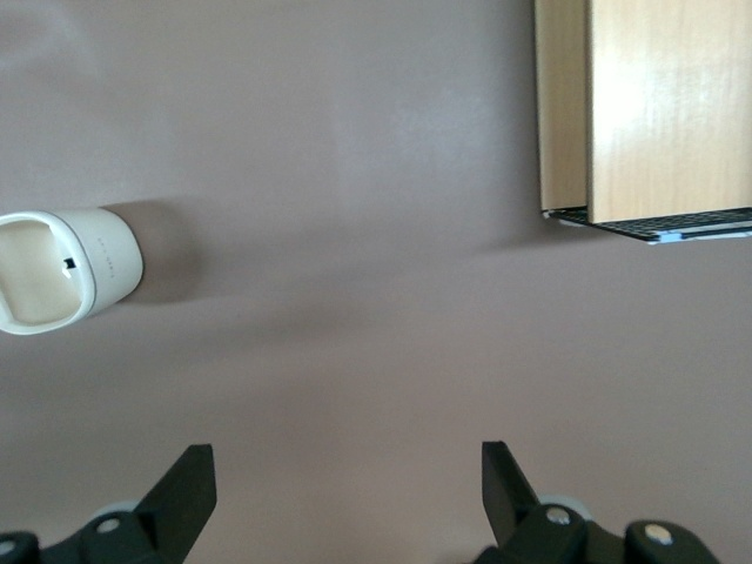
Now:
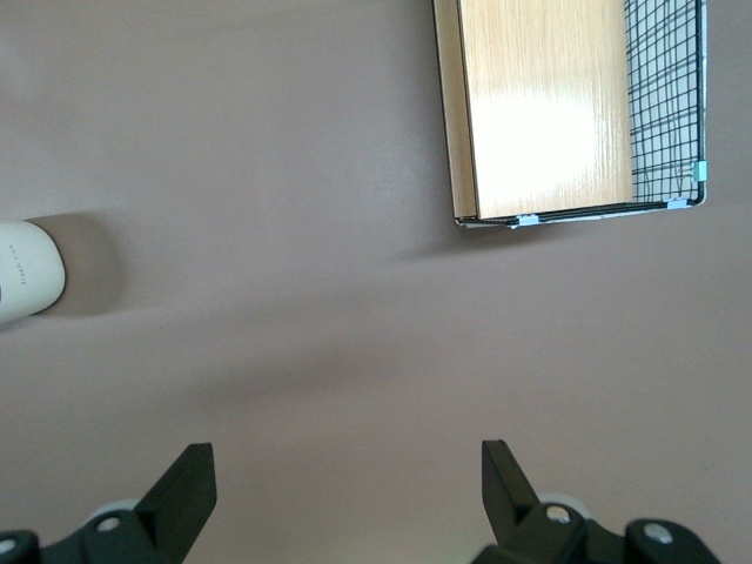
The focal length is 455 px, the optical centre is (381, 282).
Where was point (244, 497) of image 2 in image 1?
[318, 478]
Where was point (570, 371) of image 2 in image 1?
[645, 364]
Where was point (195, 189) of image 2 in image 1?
[274, 176]
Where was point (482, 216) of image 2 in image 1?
[594, 219]
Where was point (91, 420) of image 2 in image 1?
[169, 403]
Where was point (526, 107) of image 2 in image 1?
[653, 106]
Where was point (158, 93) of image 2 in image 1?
[236, 74]
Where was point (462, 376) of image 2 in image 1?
[537, 367]
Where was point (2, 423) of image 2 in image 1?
[85, 404]
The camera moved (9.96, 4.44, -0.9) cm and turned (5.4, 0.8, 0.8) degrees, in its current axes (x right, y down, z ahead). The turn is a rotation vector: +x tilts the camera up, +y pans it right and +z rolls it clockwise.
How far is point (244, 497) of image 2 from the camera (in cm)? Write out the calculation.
Same point in image 1: (318, 478)
Lens distortion: small
Without the rotation = (318, 478) rotated by (-5.4, -0.8, -0.8) degrees = (312, 533)
Parallax in x = 312 − 244 = 68 px
Pixels from centre = 312 − 381 = -69 px
Depth = (focal length × move right − pixels from centre × move ahead) ÷ parallax = (455 × 9.96 − (-69) × (-0.9)) ÷ 68 = (4531.8 − 62.1) ÷ 68 = 4469.7 ÷ 68 = 65.7 cm
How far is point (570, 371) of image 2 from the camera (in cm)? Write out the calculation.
Same point in image 1: (645, 364)
Lens distortion: small
Without the rotation = (645, 364) rotated by (-5.4, -0.8, -0.8) degrees = (644, 405)
Parallax in x = 644 − 570 = 74 px
Pixels from centre = 644 − 381 = 263 px
Depth = (focal length × move right − pixels from centre × move ahead) ÷ parallax = (455 × 9.96 − 263 × (-0.9)) ÷ 74 = (4531.8 − (-236.7)) ÷ 74 = 4768.5 ÷ 74 = 64.4 cm
